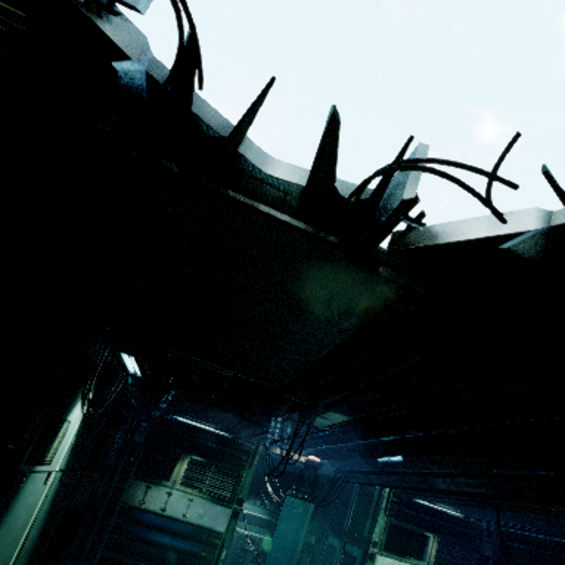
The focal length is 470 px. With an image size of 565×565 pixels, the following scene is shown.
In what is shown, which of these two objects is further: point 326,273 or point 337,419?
point 337,419

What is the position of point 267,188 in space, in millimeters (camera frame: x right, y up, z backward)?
(-64, 469, -2570)

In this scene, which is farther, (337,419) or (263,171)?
(337,419)

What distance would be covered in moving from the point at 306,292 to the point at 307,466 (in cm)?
1163

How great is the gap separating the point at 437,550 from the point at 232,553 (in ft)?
20.9

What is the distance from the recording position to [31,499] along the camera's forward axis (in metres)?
5.52

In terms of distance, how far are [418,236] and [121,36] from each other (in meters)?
1.48

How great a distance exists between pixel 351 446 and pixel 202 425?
12.8 ft

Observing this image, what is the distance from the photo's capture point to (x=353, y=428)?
864 centimetres

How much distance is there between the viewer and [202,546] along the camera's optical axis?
10996 mm

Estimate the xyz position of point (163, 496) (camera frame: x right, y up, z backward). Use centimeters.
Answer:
(-288, -521, -1111)

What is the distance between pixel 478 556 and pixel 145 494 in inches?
355

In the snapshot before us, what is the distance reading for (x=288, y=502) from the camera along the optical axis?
13.4 meters

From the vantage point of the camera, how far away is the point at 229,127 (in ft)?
7.86

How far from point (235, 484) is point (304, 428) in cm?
511

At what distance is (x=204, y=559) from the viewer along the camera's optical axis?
430 inches

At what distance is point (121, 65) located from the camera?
6.50 feet

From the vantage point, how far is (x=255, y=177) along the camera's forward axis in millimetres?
2533

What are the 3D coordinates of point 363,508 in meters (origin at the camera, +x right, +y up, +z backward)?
(2.39, -6.67, -12.93)

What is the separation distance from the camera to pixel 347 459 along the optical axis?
42.4ft
